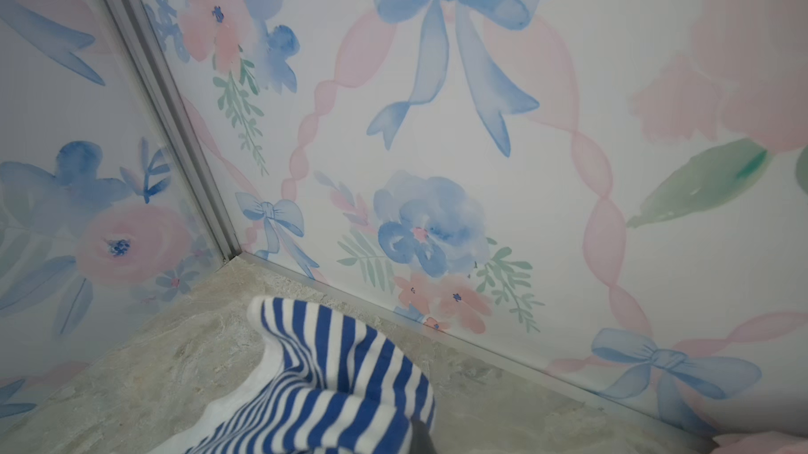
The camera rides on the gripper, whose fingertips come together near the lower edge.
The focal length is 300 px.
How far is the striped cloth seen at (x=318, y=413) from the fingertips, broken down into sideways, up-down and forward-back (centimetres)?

left 2.7 cm; up 0.4 cm; forward 0.4 cm

